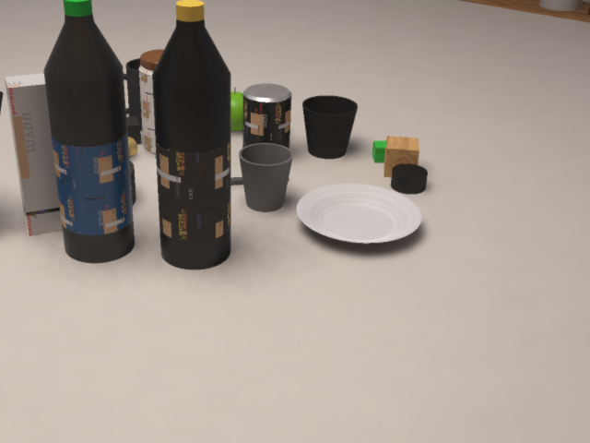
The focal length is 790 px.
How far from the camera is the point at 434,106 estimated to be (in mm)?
1482

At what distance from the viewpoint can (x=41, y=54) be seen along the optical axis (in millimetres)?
1673

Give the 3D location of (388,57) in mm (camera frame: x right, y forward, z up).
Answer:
(204, 1738, 358)

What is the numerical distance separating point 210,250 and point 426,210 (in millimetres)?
334

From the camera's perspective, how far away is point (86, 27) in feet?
2.794

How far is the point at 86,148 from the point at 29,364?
0.817 feet

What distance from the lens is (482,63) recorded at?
5.661ft

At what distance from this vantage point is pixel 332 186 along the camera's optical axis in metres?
1.125

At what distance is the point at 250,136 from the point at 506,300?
475 mm

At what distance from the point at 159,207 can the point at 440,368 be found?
376 mm

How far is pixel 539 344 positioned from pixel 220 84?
44.4cm

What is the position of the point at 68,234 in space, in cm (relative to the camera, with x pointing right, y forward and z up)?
(-27.6, 95.5, -1.6)

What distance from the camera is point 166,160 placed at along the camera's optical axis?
35.33 inches

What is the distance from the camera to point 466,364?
82.4cm

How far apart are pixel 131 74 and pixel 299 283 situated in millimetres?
543

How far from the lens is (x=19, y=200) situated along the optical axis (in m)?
1.096

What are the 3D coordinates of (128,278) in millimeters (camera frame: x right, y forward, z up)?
(-198, 937, -68)

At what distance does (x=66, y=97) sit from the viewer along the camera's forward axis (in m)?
0.859
